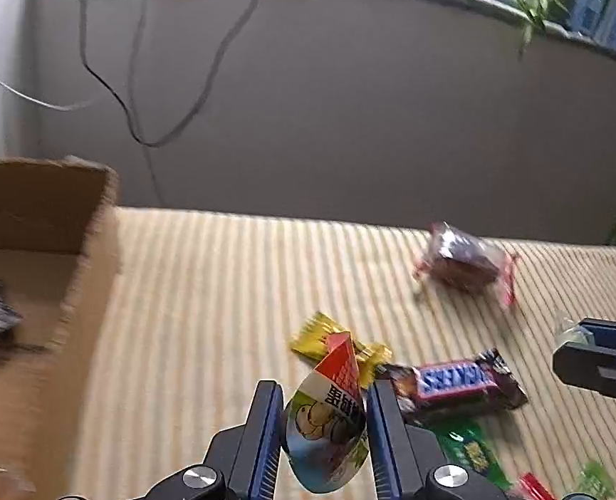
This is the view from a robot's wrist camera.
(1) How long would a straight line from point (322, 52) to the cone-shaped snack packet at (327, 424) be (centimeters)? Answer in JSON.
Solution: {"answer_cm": 55.1}
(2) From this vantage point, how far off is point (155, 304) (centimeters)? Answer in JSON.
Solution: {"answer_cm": 23.7}
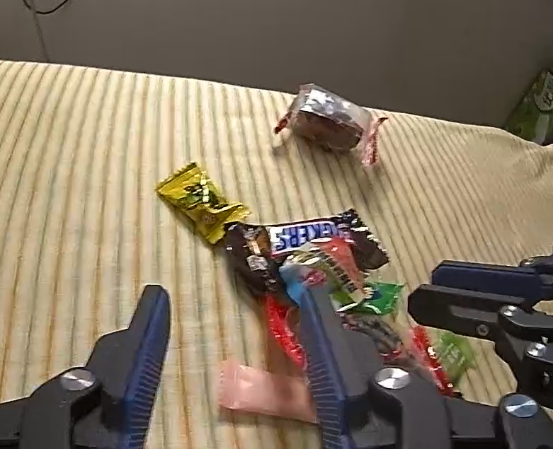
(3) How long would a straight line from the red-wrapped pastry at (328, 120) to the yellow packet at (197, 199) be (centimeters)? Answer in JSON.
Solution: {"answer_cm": 10.5}
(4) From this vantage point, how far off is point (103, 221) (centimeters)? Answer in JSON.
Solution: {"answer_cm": 20.5}
